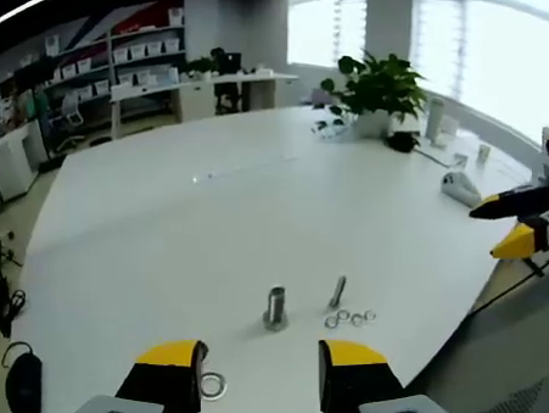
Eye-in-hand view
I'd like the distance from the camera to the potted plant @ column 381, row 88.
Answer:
83.7 centimetres
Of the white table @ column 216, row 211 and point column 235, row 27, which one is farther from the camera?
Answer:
point column 235, row 27
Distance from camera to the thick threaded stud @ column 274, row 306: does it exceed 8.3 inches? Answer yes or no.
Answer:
yes
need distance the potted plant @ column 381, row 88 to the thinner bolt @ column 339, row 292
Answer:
82.6 centimetres
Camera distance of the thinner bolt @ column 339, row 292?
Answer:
31.6 centimetres
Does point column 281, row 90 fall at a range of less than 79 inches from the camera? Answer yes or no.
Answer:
no
